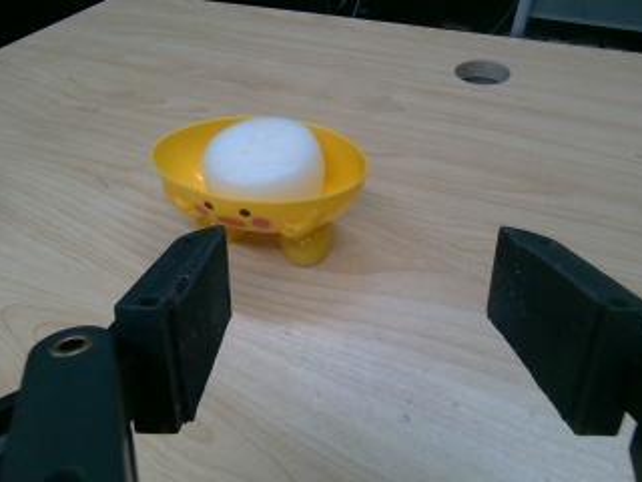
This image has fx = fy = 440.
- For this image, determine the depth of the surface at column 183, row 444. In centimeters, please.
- 19.1cm
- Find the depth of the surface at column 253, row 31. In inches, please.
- 19.9in
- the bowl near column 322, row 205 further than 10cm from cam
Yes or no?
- Yes
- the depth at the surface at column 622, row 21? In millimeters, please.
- 1372mm
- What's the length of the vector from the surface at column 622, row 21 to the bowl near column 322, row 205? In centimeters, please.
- 165.2cm
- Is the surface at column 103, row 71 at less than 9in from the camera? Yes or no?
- No
